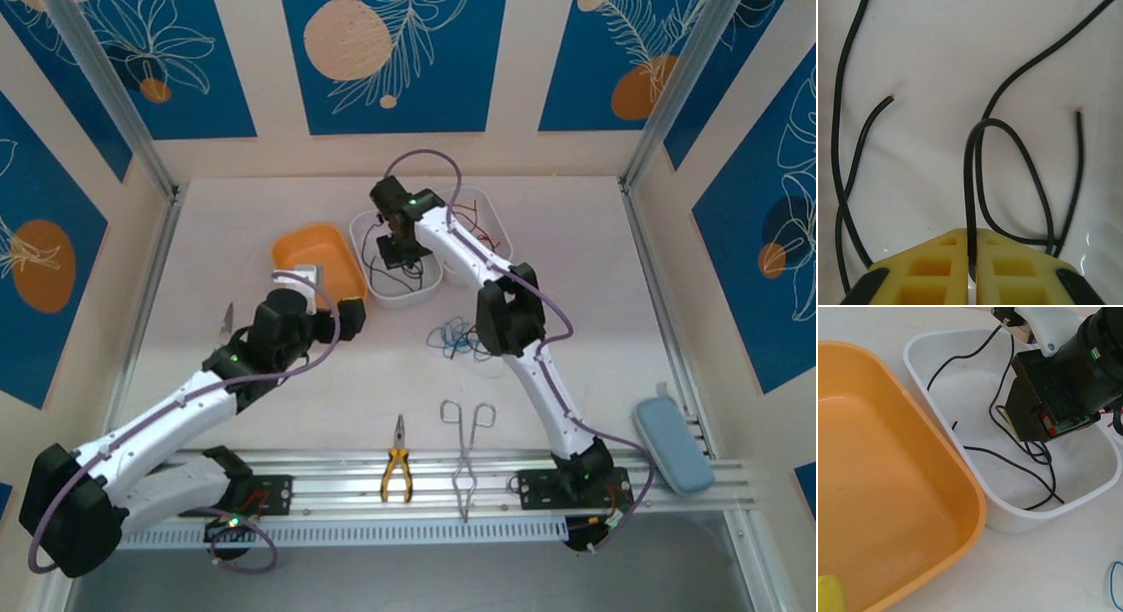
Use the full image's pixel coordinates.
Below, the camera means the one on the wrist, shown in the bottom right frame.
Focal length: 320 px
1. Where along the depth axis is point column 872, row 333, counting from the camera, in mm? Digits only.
437
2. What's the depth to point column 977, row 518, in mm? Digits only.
239
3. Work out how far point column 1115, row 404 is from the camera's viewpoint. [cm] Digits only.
22.8
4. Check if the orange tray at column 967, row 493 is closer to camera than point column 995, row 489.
Yes
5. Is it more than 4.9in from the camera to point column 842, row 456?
Yes
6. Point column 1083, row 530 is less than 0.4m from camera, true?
Yes
